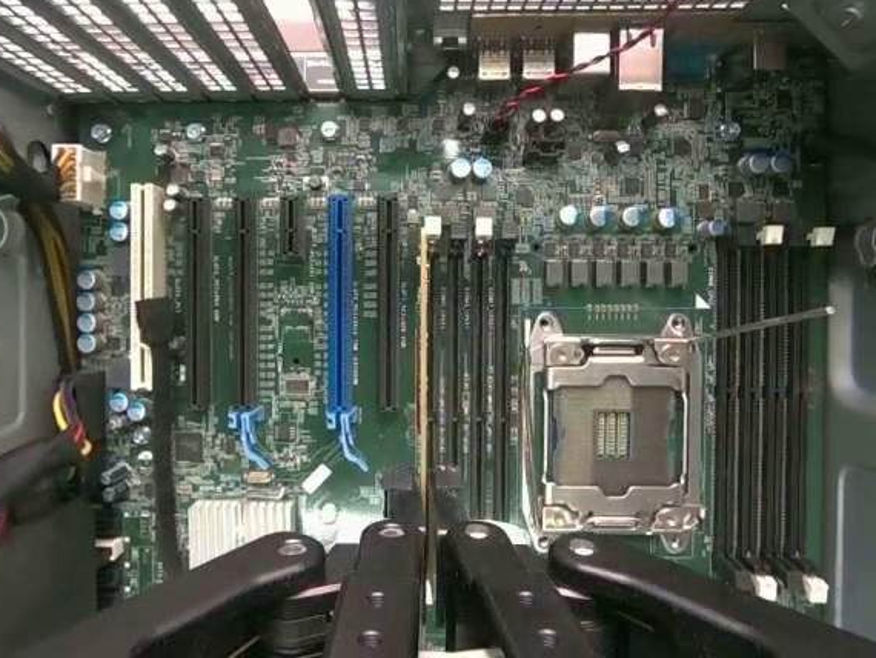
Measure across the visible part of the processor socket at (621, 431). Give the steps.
Real span ≈ 6.7 cm
Opposite edges: (542, 433), (699, 431)
Apparent span = sqrt((699 - 542)^2 + (433 - 431)^2) = 157 px
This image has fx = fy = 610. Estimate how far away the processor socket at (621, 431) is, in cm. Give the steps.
Distance from the camera = focal length * real span / apparent span = 610 * 6.7 / 157 = 26.0 cm
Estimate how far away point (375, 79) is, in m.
0.238
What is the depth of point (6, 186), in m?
0.204
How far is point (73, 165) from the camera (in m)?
0.241
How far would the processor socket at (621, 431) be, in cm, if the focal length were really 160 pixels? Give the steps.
Distance from the camera = focal length * real span / apparent span = 160 * 6.7 / 157 = 6.8 cm
